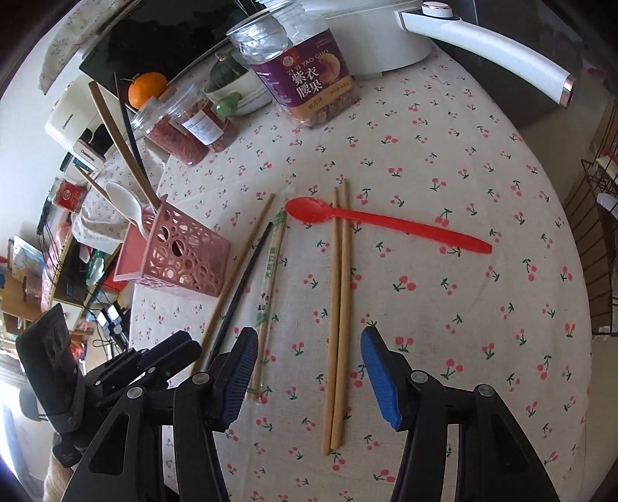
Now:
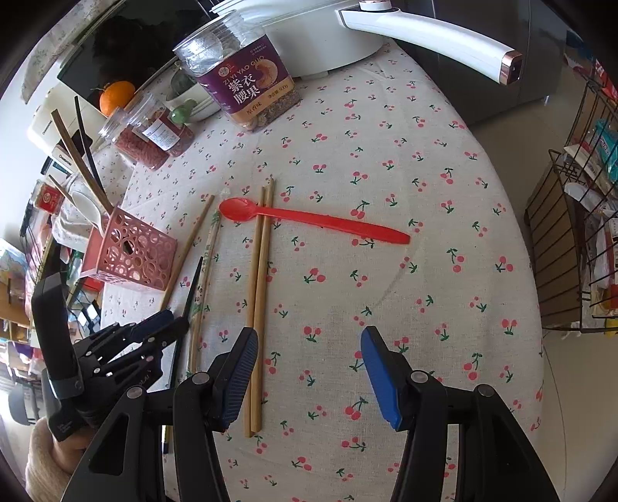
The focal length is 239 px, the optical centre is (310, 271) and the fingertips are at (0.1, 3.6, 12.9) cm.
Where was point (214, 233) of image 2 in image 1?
[279, 235]
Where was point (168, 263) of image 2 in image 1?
[221, 267]
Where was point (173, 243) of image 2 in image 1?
[226, 245]
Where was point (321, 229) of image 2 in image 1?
[407, 236]
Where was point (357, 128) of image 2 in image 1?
[426, 133]
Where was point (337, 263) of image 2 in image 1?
[427, 271]
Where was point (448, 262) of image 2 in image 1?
[524, 272]
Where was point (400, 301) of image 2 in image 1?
[487, 309]
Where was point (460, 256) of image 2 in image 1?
[533, 266]
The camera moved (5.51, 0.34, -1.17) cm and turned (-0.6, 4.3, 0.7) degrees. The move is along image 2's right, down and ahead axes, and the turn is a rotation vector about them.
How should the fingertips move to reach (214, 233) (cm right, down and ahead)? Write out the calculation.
In image 1: (279, 235)
Lens distortion: too large to triangulate
Depth by eye ≈ 23.6 cm
Right of the camera ≈ -10.2 cm
Down from the camera ≈ -4.1 cm
Offset = (right, down, depth) - fingertips = (-10.2, -4.1, 23.6) - (0.1, 3.6, 12.9) = (-10.3, -7.7, 10.7) cm
Between the fingers? no
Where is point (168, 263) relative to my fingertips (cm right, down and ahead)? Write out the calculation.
In image 1: (221, 267)
Lens distortion: too large to triangulate
Depth by eye ≈ 24.8 cm
Right of the camera ≈ -17.0 cm
Down from the camera ≈ -0.9 cm
Offset = (right, down, depth) - fingertips = (-17.0, -0.9, 24.8) - (0.1, 3.6, 12.9) = (-17.1, -4.5, 11.9) cm
Between the fingers? no
